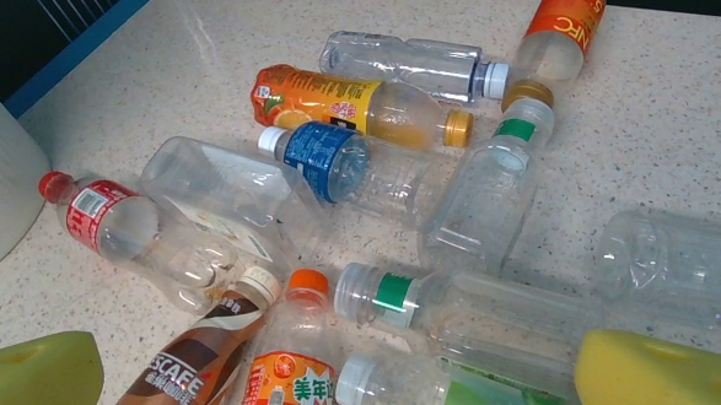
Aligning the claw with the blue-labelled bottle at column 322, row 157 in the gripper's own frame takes 0.9 cm left and 8.4 cm down.
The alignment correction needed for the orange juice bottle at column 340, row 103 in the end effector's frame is 0.7 cm right and 5.7 cm down.
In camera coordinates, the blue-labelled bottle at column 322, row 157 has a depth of 38.4 cm.
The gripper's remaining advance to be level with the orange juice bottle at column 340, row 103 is 33.8 cm.
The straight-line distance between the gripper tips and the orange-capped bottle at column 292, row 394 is 21.2 cm.
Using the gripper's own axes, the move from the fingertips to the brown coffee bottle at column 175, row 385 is 9.8 cm left, 17.6 cm down and 14.1 cm forward.
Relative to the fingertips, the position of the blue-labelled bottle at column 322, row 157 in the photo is higher.
